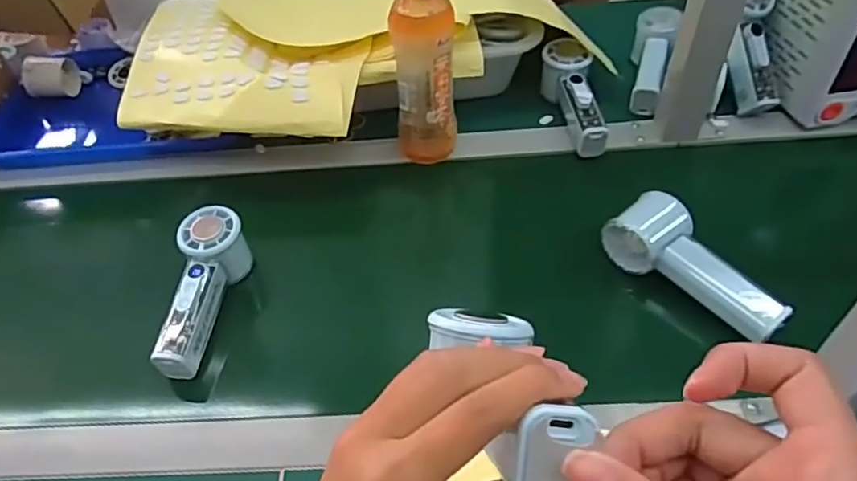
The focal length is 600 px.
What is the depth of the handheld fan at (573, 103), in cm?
68.7
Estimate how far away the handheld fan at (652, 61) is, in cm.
72.4
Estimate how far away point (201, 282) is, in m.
0.52
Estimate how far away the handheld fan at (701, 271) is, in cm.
51.3
